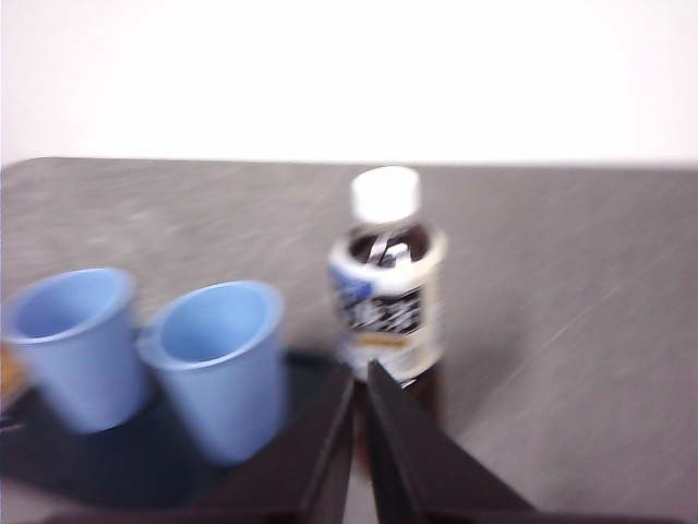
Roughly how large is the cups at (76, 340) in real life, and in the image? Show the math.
True span ≈ 12.6 cm
Edge pixels: (66, 273), (91, 432)
Span in the image = √((91 - 66)² + (432 - 273)²) = 161 px
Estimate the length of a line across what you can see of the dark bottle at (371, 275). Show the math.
True span ≈ 5.8 cm
Edge pixels: (330, 273), (440, 279)
Span in the image = √((440 - 330)² + (279 - 273)²) = 110 px
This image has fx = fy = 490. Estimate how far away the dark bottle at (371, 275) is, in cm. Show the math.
Depth = focal length · true span / span in the image = 490 · 5.8 / 110 = 25.8 cm
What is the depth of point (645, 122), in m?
0.645
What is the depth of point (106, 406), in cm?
37.6
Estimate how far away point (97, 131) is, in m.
0.877
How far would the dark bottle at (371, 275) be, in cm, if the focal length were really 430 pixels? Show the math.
Depth = focal length · true span / span in the image = 430 · 5.8 / 110 = 22.7 cm
